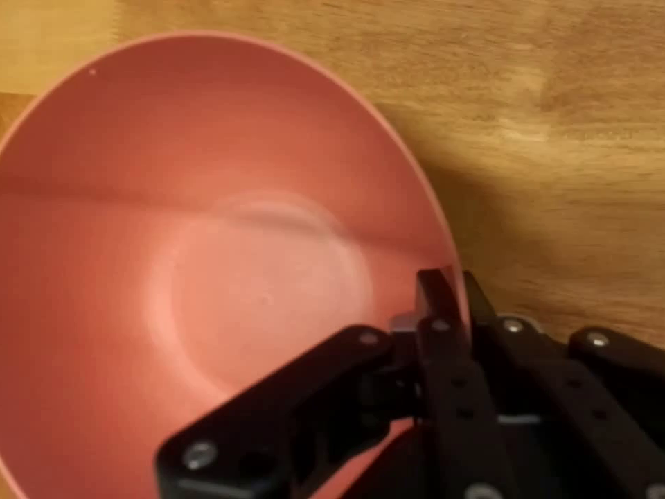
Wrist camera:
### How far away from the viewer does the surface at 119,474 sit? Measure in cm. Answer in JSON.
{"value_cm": 20.1}

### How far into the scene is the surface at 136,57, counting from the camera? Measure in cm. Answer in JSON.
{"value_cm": 16.7}

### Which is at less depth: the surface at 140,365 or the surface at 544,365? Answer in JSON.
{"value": "surface at 544,365"}

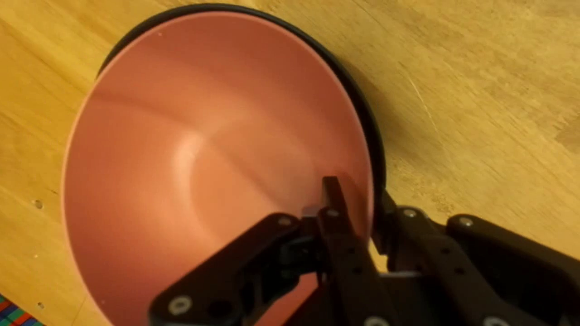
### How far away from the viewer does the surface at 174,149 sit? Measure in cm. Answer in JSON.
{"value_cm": 22.6}

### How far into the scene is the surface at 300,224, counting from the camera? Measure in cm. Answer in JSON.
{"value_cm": 12.5}

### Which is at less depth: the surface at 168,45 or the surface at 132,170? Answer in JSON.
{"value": "surface at 168,45"}

